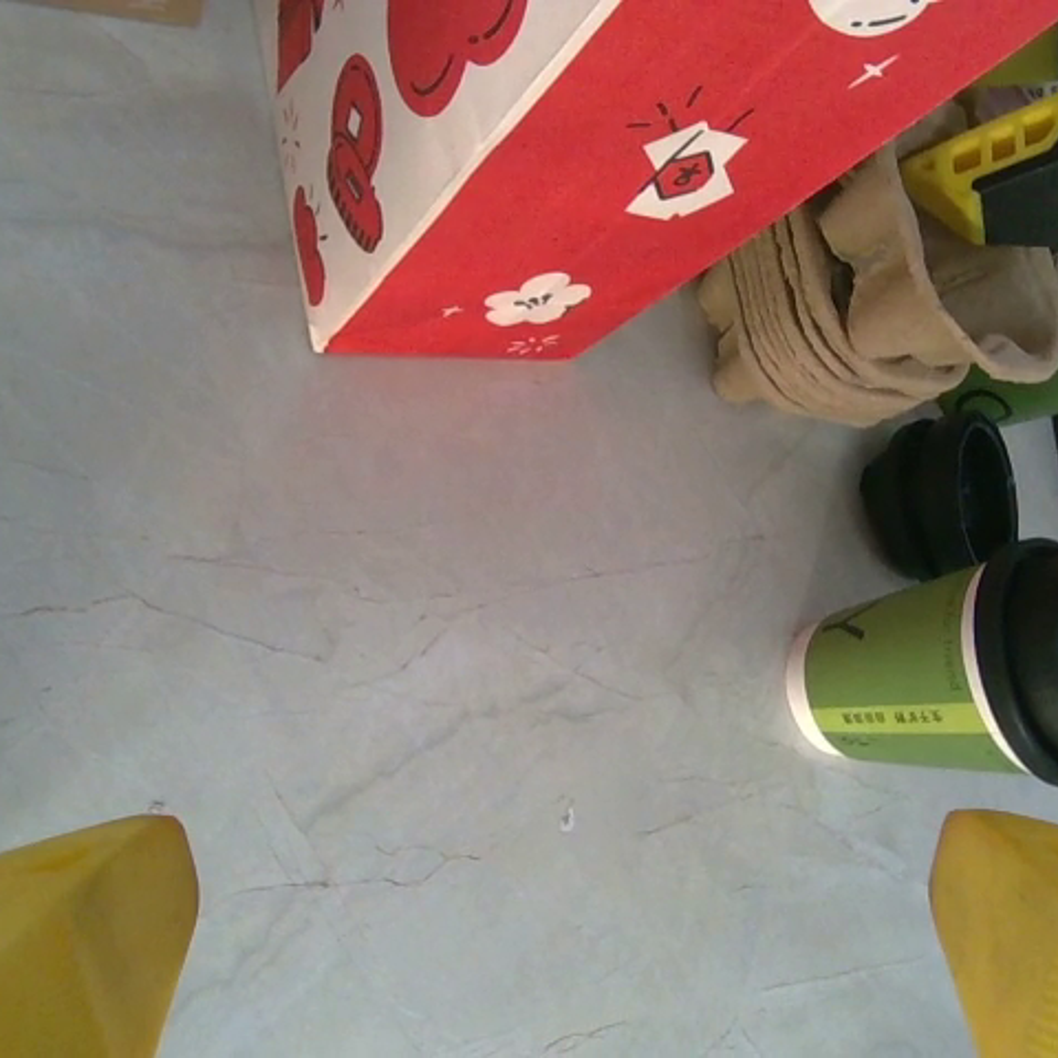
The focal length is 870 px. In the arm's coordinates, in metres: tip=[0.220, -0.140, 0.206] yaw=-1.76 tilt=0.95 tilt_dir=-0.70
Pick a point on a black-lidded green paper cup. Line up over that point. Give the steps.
Black-lidded green paper cup: pixel (1010, 666)
Where the gripper would land: (181, 844)
Gap right in the picture ≈ 0.230 m
Gap up in the picture ≈ 0.052 m
Picture right, in the arm's axes = (cos(yaw), sin(yaw)) = (cos(-1.76), sin(-1.76)) = (-0.188, -0.982)
Picture up, in the arm's axes = (-sin(yaw), cos(yaw)) = (0.982, -0.188)
Move = gap right · picture right + gap up · picture up = 0.230 · (-0.188, -0.982) + 0.052 · (0.982, -0.188) = (0.008, -0.236) m
Goal = tip + move = (0.220, -0.140) + (0.008, -0.236) = (0.228, -0.376) m
Length of the move = √(0.008² + (-0.236)²) = 0.236 m
Lined up already (within 0.02 m)? 0.236 ≥ 0.02, so no
